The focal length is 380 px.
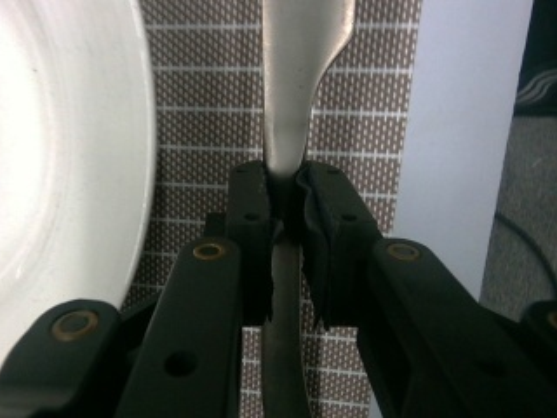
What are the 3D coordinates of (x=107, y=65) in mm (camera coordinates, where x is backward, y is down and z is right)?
(-95, -37, -44)

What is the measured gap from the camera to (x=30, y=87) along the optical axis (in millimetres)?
118

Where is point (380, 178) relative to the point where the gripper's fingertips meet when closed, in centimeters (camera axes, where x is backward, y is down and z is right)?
(-1.2, -1.2, 2.9)

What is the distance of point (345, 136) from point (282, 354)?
0.069 metres

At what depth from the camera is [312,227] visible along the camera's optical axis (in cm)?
8.7

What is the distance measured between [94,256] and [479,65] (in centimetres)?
13.0

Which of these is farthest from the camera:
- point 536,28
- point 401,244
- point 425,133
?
point 536,28

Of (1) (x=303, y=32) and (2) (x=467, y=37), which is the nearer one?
(1) (x=303, y=32)

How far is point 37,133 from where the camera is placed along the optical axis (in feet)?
0.396

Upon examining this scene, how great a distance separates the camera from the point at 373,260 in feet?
0.249

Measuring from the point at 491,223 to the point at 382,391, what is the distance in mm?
78

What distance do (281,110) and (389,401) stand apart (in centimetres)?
7.0

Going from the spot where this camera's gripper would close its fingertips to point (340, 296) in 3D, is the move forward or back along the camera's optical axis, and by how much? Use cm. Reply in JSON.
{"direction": "back", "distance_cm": 3.0}

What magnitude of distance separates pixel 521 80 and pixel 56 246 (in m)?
0.306

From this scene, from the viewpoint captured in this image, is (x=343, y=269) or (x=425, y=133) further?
(x=425, y=133)

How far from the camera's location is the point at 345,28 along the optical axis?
0.092 m

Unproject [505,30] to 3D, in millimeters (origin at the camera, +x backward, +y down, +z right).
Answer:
(-113, -52, 66)

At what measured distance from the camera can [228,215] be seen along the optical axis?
0.083m

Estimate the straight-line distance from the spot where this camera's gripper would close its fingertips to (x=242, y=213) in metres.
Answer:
0.031

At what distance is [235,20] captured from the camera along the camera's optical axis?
117 millimetres

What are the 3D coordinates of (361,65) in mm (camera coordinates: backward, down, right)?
(-117, -44, 25)

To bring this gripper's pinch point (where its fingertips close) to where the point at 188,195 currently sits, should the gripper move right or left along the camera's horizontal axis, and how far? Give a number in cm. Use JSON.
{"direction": "left", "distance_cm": 3.5}

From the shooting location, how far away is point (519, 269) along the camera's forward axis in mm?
909

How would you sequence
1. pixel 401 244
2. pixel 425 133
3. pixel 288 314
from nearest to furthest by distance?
pixel 401 244
pixel 288 314
pixel 425 133

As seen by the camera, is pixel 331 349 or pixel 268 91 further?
pixel 331 349

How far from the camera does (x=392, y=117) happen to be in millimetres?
120

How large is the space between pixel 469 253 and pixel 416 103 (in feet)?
0.171
